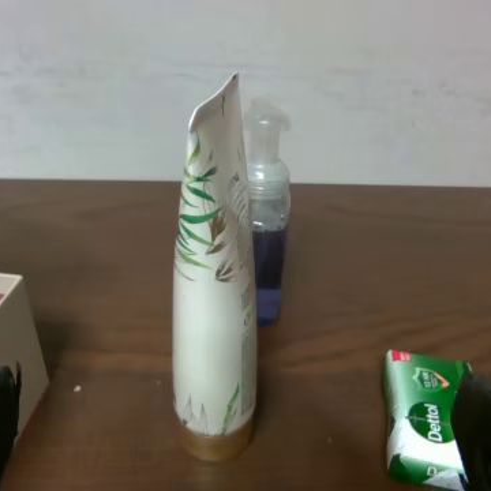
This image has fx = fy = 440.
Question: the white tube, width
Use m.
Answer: 0.038 m

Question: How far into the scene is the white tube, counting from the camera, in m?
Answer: 0.199 m

